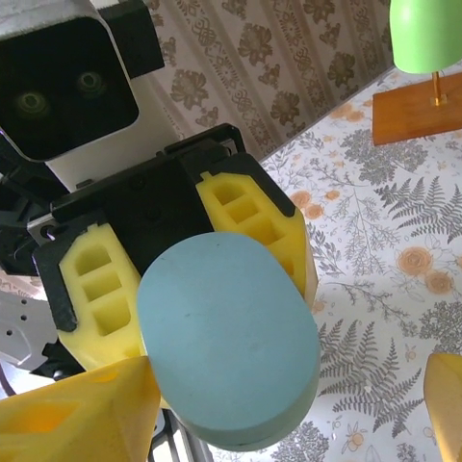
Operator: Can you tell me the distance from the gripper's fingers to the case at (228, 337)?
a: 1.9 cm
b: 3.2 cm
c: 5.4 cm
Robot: a: 1.9 cm
